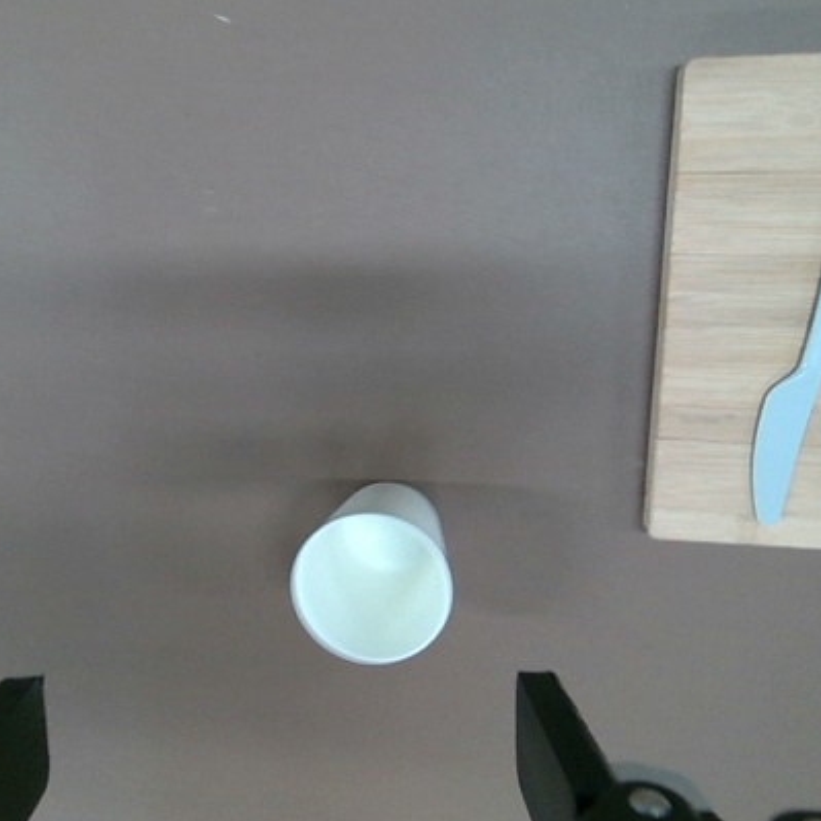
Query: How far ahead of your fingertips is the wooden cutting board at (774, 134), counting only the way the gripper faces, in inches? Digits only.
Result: 8.8
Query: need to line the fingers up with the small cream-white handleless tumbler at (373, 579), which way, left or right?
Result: right
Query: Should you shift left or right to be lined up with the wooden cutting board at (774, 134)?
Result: right
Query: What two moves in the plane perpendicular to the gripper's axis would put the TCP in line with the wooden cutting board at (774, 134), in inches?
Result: right by 8.6, then up by 6.2
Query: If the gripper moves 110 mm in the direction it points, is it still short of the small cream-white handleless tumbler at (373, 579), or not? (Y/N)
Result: Y
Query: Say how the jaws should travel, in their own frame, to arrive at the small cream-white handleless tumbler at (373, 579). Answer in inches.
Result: right by 1.4, then down by 2.9, then forward by 10.8
